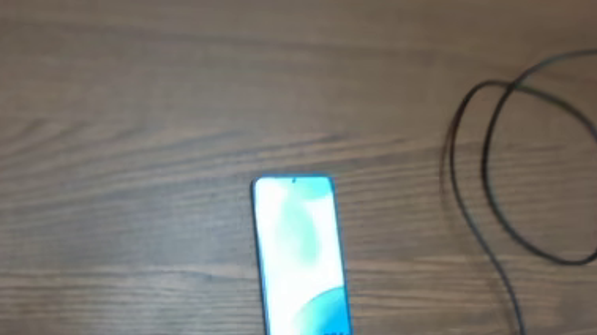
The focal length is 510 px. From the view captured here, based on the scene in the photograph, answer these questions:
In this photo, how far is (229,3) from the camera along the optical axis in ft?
1.623

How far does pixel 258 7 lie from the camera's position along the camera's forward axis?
1.657ft

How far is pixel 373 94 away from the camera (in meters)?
0.524

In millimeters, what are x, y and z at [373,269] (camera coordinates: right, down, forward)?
(68, 94, 472)

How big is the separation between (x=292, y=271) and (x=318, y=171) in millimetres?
98

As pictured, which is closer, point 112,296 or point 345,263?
point 112,296

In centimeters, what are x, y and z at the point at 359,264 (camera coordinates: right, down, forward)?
(5.5, 8.9, 46.8)

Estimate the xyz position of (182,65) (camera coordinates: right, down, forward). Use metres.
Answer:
(-0.104, -0.090, 0.460)

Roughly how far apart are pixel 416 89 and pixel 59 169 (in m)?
0.353

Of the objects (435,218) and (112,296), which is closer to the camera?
(112,296)

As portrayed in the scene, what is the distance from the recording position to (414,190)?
511 mm

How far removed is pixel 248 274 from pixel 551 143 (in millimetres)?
379

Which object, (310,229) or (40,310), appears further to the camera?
(310,229)

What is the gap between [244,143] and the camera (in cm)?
46.1

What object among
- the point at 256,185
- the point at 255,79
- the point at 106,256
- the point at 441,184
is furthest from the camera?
the point at 441,184

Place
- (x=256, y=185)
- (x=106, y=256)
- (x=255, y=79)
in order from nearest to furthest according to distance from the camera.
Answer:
(x=106, y=256) → (x=256, y=185) → (x=255, y=79)

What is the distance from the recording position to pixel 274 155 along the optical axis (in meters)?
0.468

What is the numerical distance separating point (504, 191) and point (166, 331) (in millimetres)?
369

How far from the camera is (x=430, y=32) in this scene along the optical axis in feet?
1.876

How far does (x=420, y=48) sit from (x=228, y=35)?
20.8cm

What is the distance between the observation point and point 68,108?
41.5 cm

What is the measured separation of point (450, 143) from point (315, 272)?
0.208m

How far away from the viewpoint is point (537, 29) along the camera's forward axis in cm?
63.0
